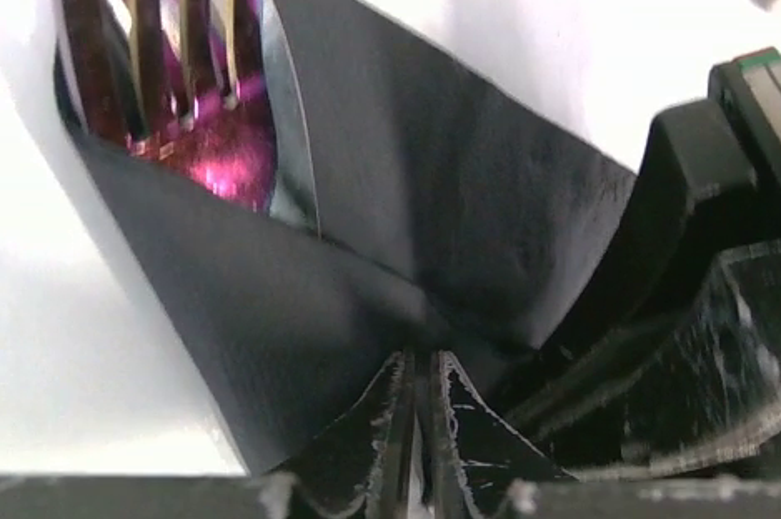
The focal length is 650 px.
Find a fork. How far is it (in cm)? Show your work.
Pixel: (184, 103)
Edge pixels: (62, 51), (260, 43)
Span in the image = √((260 - 62)² + (51 - 43)²) = 198 px
Physical span ≈ 2.7 cm
Depth = focal length · physical span / span in the image = 650 · 2.7 / 198 = 8.9 cm
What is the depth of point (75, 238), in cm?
9.5
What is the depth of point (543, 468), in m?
0.08
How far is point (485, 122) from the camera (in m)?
0.14
